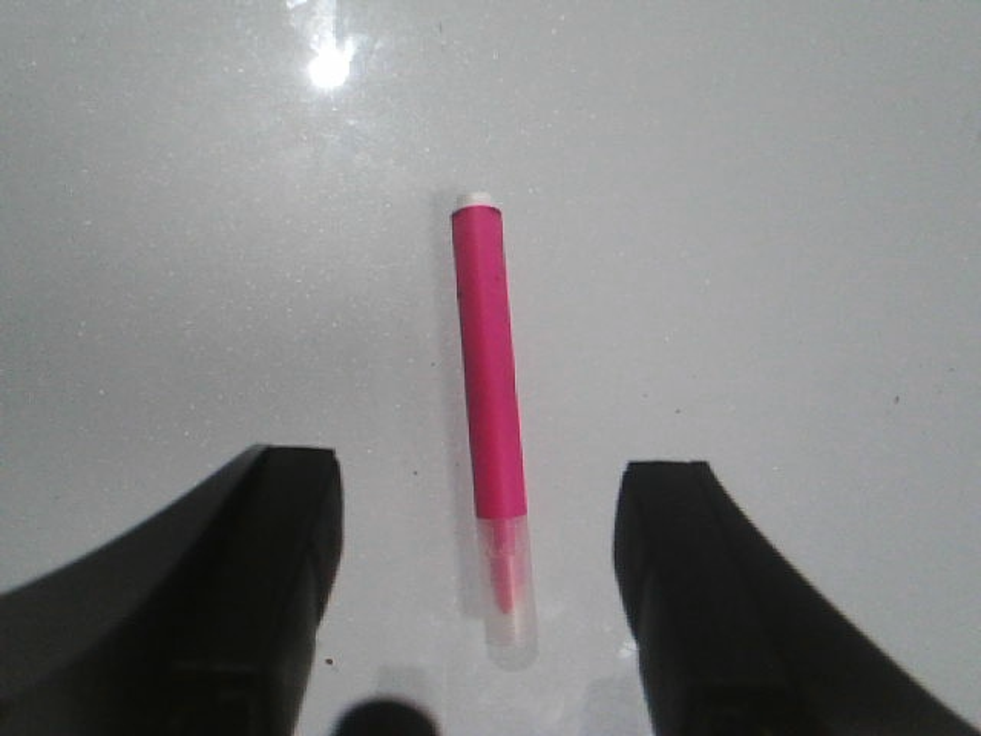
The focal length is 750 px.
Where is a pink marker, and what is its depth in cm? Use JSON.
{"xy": [479, 230], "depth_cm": 22.4}
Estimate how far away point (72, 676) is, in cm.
6.4
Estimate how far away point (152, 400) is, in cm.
22.4
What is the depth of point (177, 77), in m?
0.238
